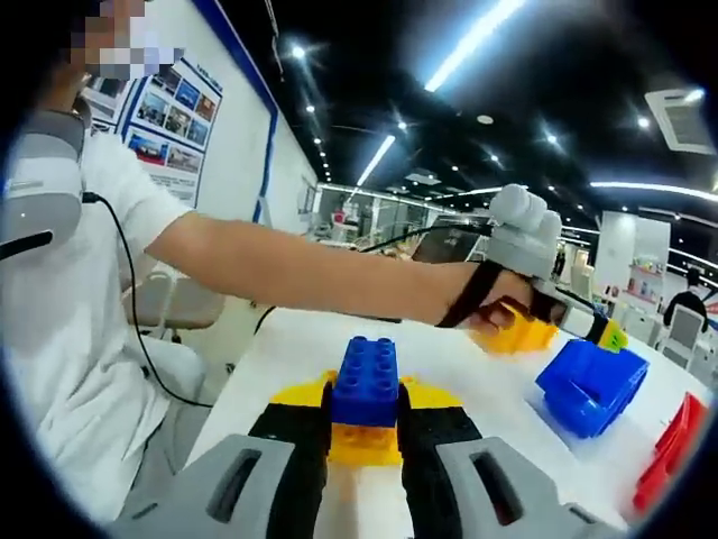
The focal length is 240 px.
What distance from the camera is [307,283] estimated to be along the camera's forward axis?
20.5cm

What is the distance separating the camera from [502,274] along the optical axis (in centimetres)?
17.8

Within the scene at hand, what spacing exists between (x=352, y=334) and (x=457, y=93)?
3.11 meters

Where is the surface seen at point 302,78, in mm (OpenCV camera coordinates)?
(-793, -2505, 2220)

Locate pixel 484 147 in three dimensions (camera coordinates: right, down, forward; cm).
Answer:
(204.4, -210.9, 324.4)

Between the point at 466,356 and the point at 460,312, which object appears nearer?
the point at 460,312

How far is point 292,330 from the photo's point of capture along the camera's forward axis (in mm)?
308

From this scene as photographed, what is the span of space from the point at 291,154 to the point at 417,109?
2.51m

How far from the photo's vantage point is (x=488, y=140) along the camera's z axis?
9.728ft

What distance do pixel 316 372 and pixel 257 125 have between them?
311.7 cm

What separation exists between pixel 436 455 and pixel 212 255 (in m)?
0.24

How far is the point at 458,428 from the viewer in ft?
0.21

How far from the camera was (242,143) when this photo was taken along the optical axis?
6.968ft

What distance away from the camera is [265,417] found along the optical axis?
0.07 metres

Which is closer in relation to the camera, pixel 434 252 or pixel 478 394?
pixel 478 394

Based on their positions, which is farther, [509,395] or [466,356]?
[466,356]

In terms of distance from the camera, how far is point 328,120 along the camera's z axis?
3633mm

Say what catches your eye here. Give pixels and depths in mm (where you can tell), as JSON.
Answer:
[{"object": "blue bin", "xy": [592, 385]}, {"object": "yellow bin", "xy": [519, 332], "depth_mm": 315}, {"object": "small blue block", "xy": [367, 381], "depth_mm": 107}, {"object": "red bin", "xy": [671, 448]}, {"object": "yellow block", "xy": [362, 442]}]
